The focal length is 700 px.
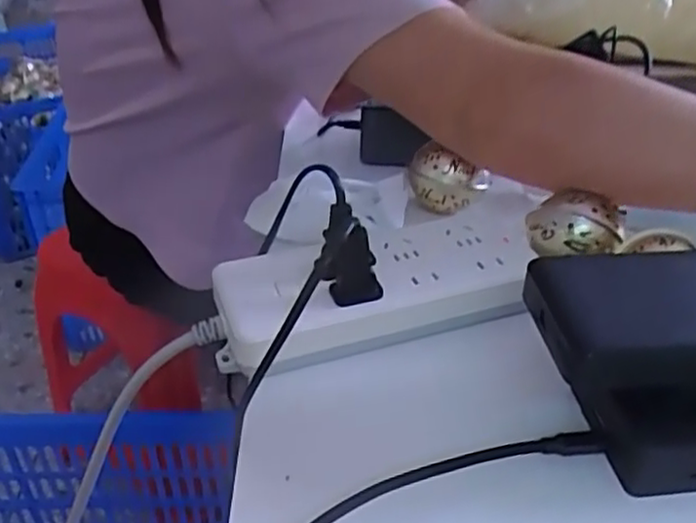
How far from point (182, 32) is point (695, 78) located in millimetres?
575

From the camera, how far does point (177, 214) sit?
0.729 metres

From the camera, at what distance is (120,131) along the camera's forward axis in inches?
26.12

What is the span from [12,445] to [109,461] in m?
0.117

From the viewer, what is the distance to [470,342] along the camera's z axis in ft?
1.341

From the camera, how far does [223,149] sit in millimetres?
645

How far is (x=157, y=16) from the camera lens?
51.6 centimetres

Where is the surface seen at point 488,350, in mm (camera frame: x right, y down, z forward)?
(84, 53, 415)

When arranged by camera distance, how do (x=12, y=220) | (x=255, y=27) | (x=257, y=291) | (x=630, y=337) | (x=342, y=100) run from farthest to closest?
(x=12, y=220)
(x=342, y=100)
(x=255, y=27)
(x=257, y=291)
(x=630, y=337)

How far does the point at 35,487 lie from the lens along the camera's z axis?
2.865 ft

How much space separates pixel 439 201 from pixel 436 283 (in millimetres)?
108

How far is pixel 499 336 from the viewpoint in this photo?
16.23 inches

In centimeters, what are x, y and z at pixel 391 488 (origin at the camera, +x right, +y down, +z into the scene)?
(1.8, 9.5, 29.1)

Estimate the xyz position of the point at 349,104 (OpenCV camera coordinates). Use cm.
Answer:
(0.1, -12.2, 54.4)

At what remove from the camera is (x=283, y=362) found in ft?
1.188

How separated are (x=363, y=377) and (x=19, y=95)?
5.048 feet

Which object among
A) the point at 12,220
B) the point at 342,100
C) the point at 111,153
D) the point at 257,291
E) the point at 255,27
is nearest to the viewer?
the point at 257,291

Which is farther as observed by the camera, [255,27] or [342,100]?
[342,100]

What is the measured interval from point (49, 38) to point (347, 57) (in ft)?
5.404

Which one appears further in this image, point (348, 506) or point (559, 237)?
point (559, 237)

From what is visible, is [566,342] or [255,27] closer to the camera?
[566,342]

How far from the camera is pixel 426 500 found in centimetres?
30.0

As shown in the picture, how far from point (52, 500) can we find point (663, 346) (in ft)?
2.739
